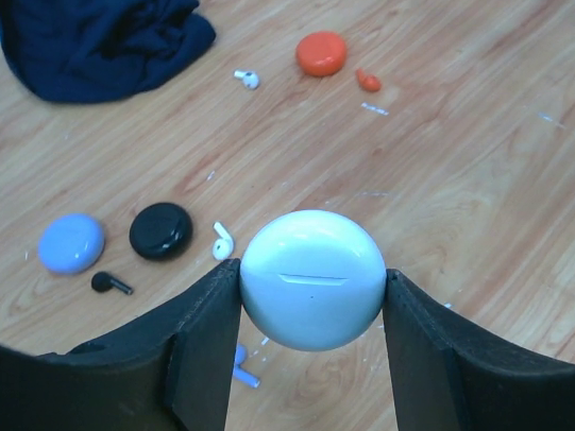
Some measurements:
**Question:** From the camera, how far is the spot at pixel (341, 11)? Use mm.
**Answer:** 444 millimetres

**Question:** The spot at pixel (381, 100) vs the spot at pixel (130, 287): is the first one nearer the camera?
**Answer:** No

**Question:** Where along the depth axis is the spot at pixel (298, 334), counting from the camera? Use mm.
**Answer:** 134 millimetres

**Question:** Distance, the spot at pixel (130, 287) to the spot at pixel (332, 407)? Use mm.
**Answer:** 172 millimetres

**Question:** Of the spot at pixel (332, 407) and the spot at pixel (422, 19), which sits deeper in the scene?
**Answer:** The spot at pixel (422, 19)

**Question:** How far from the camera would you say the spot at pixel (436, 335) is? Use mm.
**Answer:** 83 millimetres

